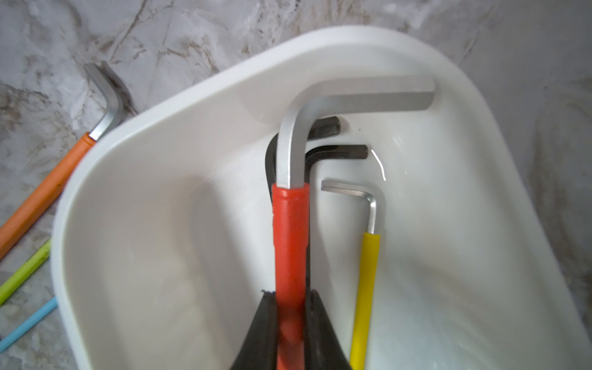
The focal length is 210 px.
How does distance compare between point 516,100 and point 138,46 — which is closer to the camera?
point 516,100

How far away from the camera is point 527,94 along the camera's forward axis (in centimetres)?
12.2

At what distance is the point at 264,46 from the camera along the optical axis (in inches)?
5.43

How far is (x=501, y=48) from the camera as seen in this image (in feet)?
0.40

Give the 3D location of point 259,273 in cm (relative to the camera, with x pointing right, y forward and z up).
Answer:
(-2.1, 13.5, -5.4)

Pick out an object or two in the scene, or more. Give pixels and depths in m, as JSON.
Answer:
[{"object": "storage box", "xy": [192, 96], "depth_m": 0.073}]

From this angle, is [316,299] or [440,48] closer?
[316,299]

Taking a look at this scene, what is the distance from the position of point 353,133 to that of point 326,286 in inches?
3.54

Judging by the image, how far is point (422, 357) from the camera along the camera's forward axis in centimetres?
12.4

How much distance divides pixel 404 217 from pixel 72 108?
0.24 meters

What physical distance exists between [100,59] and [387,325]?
0.842 feet

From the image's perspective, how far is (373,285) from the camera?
0.12 metres

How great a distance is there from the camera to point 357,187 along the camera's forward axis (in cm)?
12.7

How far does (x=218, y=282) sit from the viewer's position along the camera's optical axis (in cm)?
13.7

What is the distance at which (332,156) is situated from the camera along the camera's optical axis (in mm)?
126

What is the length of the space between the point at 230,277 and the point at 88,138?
12.9 centimetres

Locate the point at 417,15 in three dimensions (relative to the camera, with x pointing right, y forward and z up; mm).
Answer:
(78, 128, 97)

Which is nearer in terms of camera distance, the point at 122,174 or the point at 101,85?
the point at 122,174
